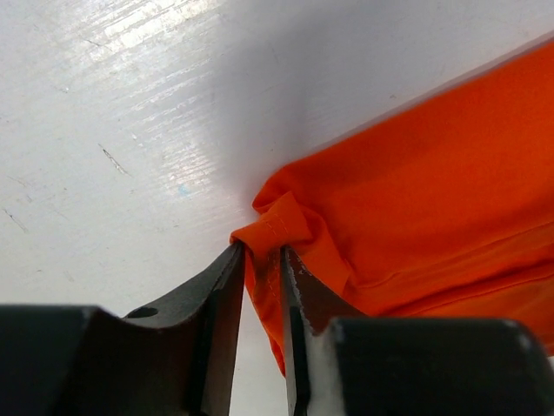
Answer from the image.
whats closer to the camera the point at 495,259 or the point at 116,65
Use a full sentence.
Comparing how far the point at 495,259 and the point at 116,65 are from the camera, the nearer is the point at 116,65.

I'm wondering how far the point at 495,259 is from the point at 379,287. Use a full sentence.
Between the point at 379,287 and the point at 495,259, the distance is 6.5 centimetres.

What's the camera's distance to the point at 214,381? Use a full sentence.
The point at 214,381 lies at roughly 8.0 centimetres from the camera.

With the point at 304,117 as zero, what's the depth of the point at 379,287? Use a full sentence.
The distance from the camera to the point at 379,287 exceeds that to the point at 304,117 by 4.7 centimetres.

Is it more than 20 centimetres from the camera to the point at 468,86?
No.

What's the camera depth reading for the point at 138,181? Use a full sentence.
The depth at the point at 138,181 is 16.0 centimetres.

So how far is the point at 116,65 from the point at 468,86? Use a full sentence.
A straight line from the point at 116,65 to the point at 468,86 would be 14.3 centimetres long.

